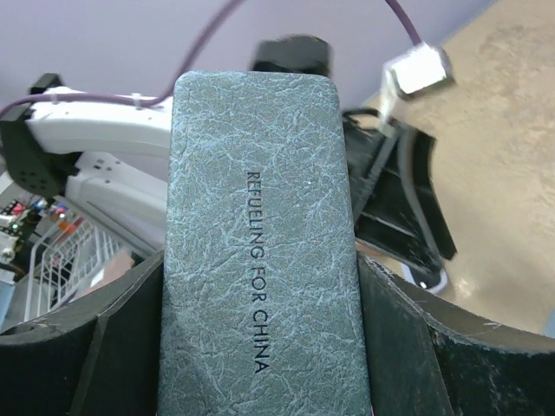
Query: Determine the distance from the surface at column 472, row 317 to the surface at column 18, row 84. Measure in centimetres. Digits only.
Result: 77.6
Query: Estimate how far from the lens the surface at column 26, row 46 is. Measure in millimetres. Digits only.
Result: 609
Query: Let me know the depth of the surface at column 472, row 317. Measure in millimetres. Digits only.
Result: 86
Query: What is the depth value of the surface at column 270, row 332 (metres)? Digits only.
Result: 0.117
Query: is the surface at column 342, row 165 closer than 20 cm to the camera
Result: yep
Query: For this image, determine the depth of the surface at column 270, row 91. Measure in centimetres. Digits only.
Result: 14.8
